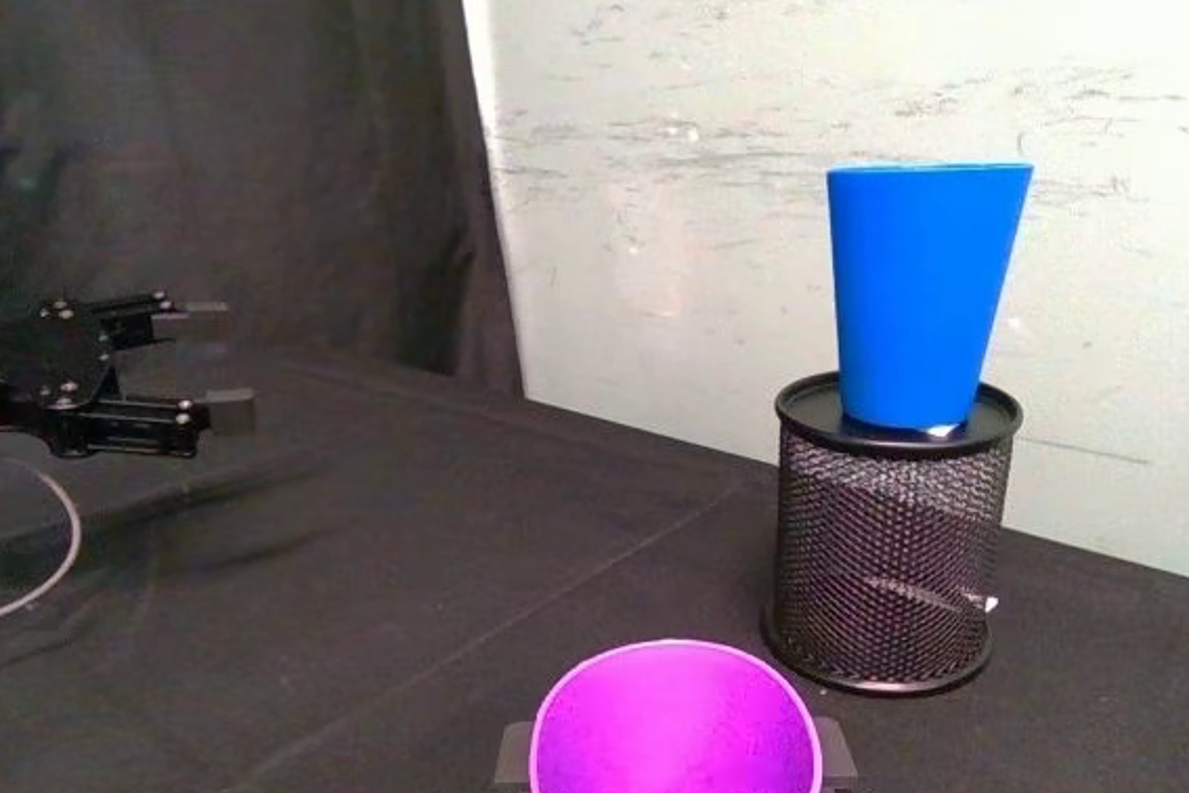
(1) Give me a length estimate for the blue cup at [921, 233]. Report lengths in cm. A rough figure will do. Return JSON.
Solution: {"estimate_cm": 8}
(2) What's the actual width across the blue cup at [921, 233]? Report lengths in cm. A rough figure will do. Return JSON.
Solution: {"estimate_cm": 5}
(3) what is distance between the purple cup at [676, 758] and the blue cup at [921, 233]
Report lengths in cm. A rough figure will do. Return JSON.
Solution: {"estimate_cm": 17}
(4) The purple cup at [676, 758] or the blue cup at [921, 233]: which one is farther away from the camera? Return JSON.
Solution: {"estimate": "blue cup"}
